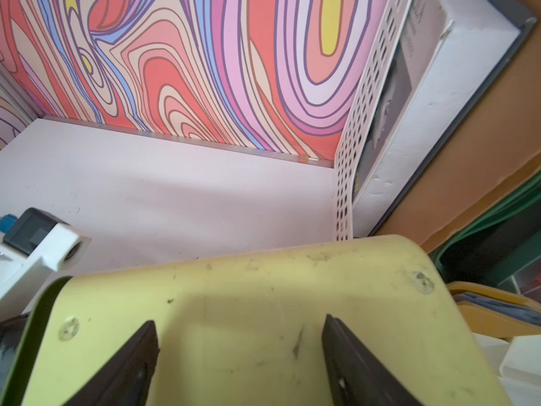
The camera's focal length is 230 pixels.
**What distance is the spot at (400, 272) from the camera at?
1) 3 centimetres
2) 6 centimetres
3) 23 centimetres
4) 12 centimetres**
4

**how far away is the spot at (105, 92) from the camera in this shot
1) 26 centimetres
2) 48 centimetres
3) 14 centimetres
4) 8 centimetres**
2

**Which sits closer to the camera, the spot at (483, 172) or the spot at (307, 109), in this frame?
1) the spot at (483, 172)
2) the spot at (307, 109)**
1

**Please report the distance between the lens and the spot at (327, 283).
1) 6 centimetres
2) 11 centimetres**
2

**Is the spot at (53, 310) out past 5 centimetres from the camera?
1) Yes
2) No**
1

